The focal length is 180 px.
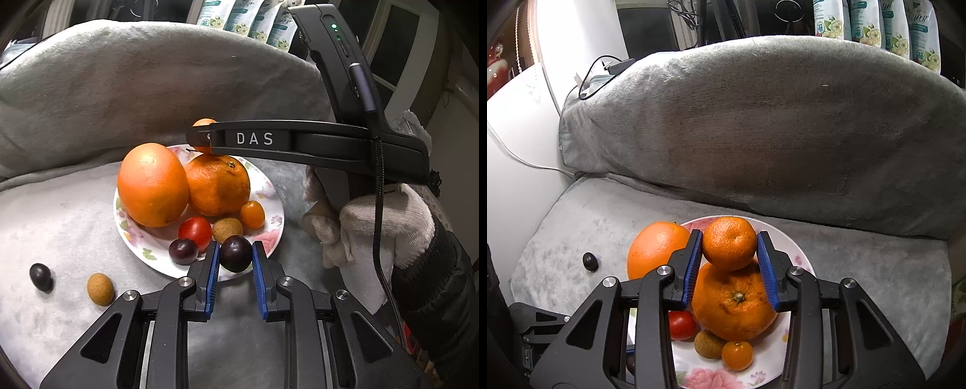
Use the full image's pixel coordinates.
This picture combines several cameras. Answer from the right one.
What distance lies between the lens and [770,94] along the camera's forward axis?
0.13 m

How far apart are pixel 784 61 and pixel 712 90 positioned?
2.54 inches

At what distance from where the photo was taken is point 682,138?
0.600ft

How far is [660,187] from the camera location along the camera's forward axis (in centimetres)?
30.3

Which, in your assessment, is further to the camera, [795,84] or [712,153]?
[712,153]

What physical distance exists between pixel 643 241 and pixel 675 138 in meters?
0.11

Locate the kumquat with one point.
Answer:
(736, 355)

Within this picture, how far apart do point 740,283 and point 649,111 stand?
0.18m

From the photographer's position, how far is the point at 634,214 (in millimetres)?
272

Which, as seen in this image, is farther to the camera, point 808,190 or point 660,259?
point 808,190

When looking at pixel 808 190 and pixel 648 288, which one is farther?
pixel 808 190

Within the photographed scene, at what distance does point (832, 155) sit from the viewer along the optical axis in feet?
0.46

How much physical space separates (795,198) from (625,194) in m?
0.30

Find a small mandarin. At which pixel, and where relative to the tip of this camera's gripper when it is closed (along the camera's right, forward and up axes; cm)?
(729, 243), offset (0.0, -2.2, 0.4)

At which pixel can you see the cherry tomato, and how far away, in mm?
(682, 324), 122 mm

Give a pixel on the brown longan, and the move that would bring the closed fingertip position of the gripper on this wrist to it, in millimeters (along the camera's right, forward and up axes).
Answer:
(708, 344), offset (-17, -21, -88)

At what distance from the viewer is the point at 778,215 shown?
0.22 meters

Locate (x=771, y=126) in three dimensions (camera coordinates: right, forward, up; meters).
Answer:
(0.036, 0.144, 0.053)

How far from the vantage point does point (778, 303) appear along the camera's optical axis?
64 millimetres

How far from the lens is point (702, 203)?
26.4cm

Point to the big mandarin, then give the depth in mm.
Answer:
(733, 303), 106 mm

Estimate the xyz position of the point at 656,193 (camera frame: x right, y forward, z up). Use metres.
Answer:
(-0.122, 0.300, -0.007)

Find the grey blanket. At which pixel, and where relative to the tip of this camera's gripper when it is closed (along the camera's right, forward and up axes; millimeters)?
(860, 269), offset (142, 17, -50)
